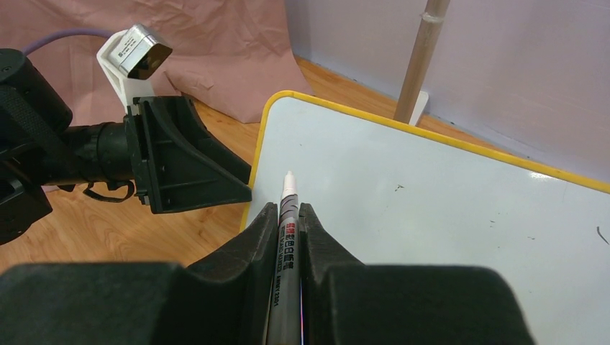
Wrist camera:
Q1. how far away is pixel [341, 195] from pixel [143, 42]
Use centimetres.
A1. Measured point to point, pixel [143, 42] and pixel [341, 195] are 21.2 cm apart.

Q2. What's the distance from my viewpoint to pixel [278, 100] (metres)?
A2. Seen from the camera, pixel [278, 100] lies at a depth of 0.282 m.

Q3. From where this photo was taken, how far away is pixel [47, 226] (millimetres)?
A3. In camera coordinates, pixel [47, 226] has a depth of 475 mm.

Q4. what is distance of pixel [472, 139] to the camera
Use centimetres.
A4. Pixel [472, 139] lies at roughly 57.1 cm from the camera.

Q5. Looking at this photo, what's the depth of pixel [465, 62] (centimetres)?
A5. Relative to the camera, pixel [465, 62] sits at a depth of 52.3 cm.

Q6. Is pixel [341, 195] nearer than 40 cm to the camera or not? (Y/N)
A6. Y.

